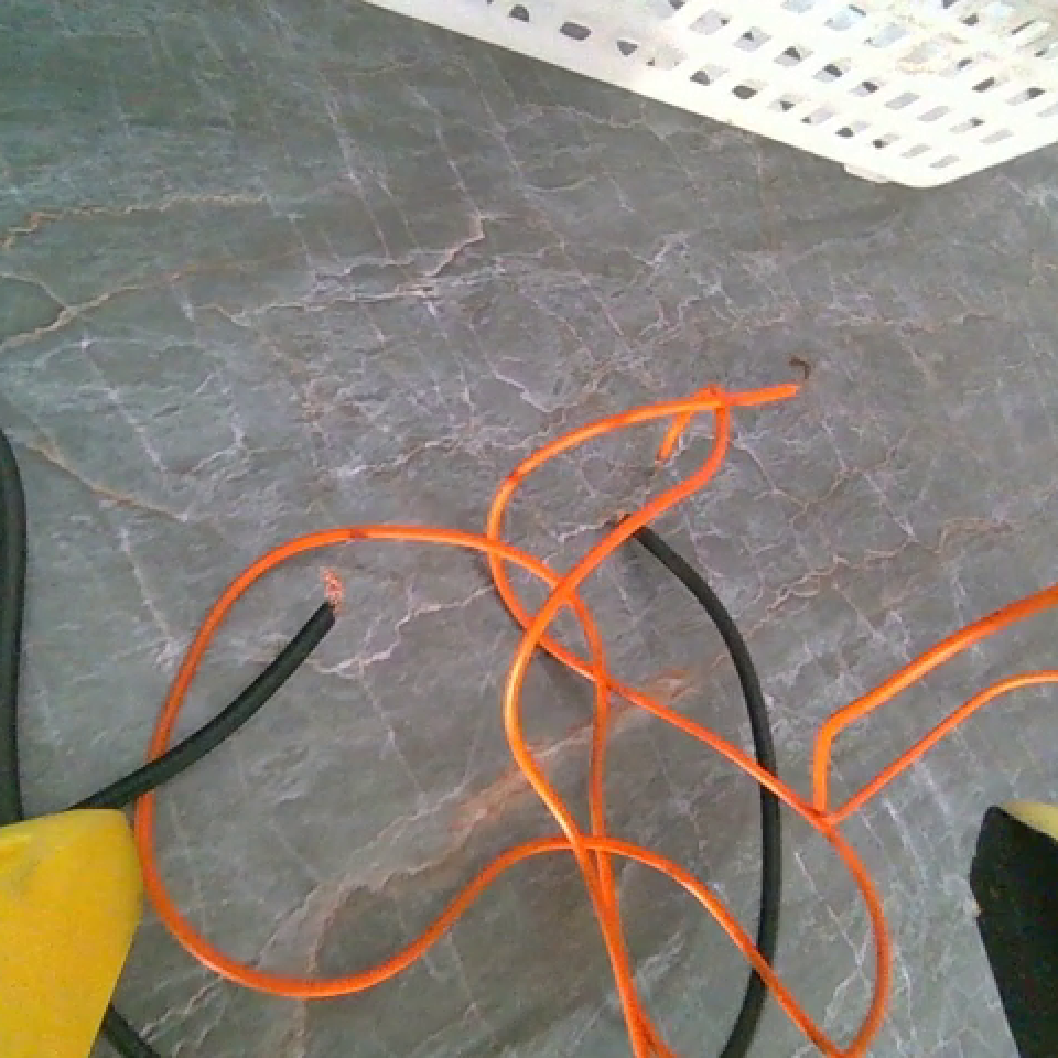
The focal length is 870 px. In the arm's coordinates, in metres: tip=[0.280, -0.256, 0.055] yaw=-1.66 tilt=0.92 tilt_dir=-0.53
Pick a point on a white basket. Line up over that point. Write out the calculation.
White basket: at (918, 93)
Where the gripper would land: (410, 851)
Gap right in the picture ≈ 0.089 m
Gap up in the picture ≈ 0.150 m
Picture right, in the arm's axes = (cos(yaw), sin(yaw)) = (cos(-1.66), sin(-1.66)) = (-0.089, -0.996)
Picture up, in the arm's axes = (-sin(yaw), cos(yaw)) = (0.996, -0.089)
Move = gap right · picture right + gap up · picture up = 0.089 · (-0.089, -0.996) + 0.150 · (0.996, -0.089) = (0.141, -0.102) m
New position = tip + move = (0.280, -0.256) + (0.141, -0.102) = (0.421, -0.358) m
Distance to move = √(0.141² + (-0.102)²) = 0.174 m
Already lined up (within 0.02 m)? 0.174 ≥ 0.02, so no
